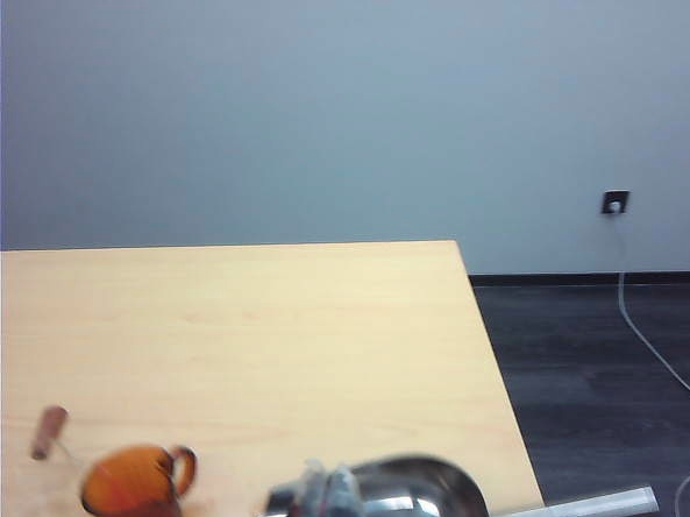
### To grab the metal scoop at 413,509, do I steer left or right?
right

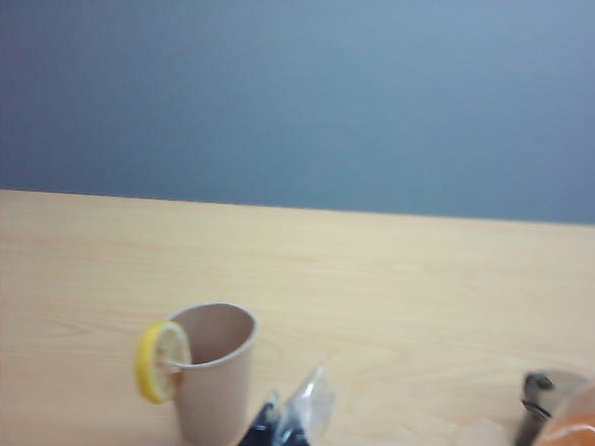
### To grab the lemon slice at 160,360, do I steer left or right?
left

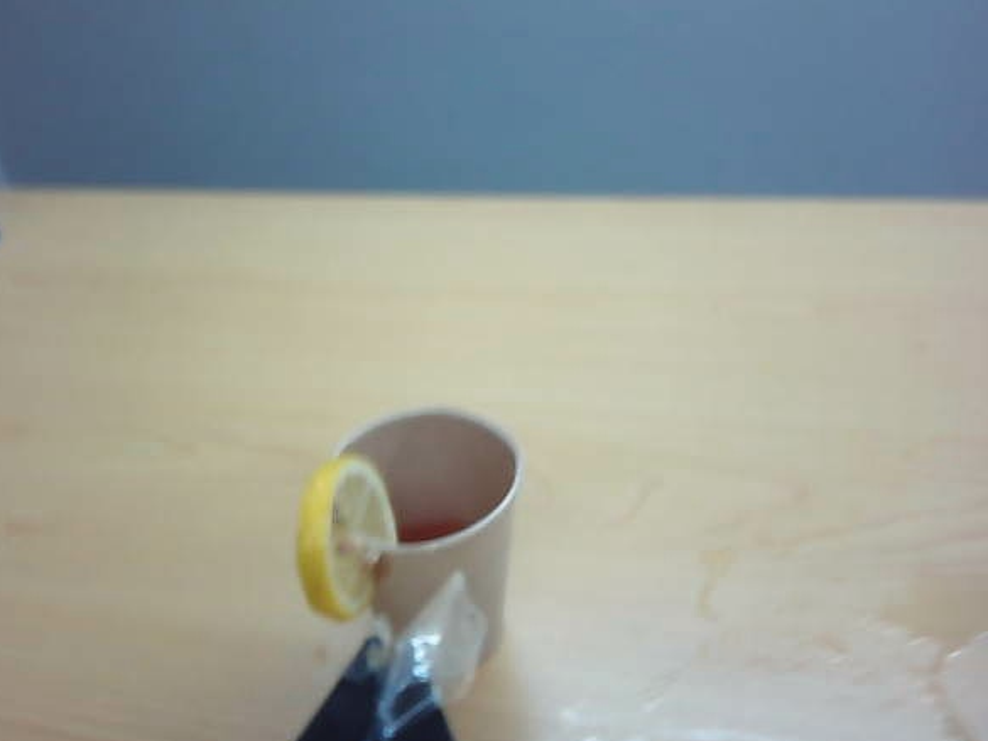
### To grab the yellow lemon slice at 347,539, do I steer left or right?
left

